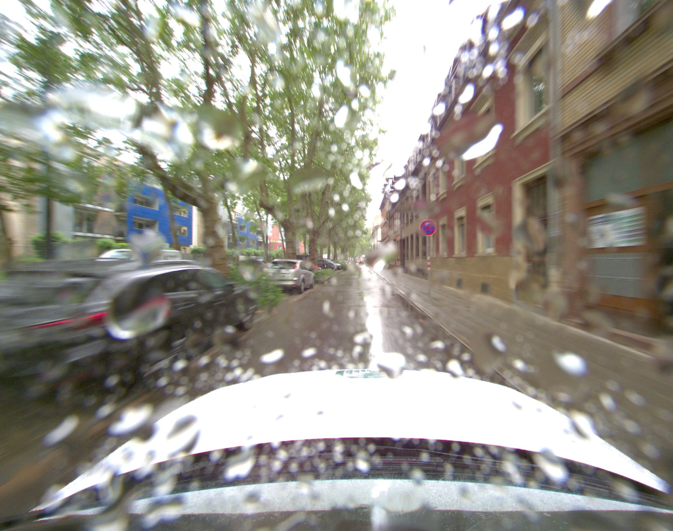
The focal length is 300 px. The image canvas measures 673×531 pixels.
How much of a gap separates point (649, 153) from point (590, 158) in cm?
128

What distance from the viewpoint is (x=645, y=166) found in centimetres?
425

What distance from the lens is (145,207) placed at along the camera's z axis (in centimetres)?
3744

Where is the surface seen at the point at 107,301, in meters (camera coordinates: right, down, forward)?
(-2.28, 0.36, 3.18)

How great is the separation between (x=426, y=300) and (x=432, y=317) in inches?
118

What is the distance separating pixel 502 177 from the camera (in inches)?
339

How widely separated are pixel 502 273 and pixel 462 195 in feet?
15.2

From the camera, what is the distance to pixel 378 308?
879 cm

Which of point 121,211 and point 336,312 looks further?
point 121,211

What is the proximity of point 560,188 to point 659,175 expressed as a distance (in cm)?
194

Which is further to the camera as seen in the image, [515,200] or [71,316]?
[515,200]

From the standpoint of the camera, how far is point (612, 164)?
16.0 ft

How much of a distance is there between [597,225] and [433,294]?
20.7ft

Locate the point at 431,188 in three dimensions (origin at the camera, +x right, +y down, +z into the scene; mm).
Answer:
(5951, -4672, 17806)

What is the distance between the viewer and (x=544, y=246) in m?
6.98

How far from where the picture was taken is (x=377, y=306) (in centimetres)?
916

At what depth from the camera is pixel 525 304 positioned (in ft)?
24.2

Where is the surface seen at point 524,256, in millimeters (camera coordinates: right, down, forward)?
(5190, -230, 7789)

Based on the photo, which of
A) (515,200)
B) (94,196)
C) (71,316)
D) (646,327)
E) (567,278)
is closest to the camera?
(71,316)

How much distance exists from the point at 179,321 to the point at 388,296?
8562mm

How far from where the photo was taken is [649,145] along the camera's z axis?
4.20m

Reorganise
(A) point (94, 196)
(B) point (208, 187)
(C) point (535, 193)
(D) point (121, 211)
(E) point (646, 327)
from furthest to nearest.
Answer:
(D) point (121, 211), (A) point (94, 196), (B) point (208, 187), (C) point (535, 193), (E) point (646, 327)

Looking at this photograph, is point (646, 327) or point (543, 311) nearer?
point (646, 327)
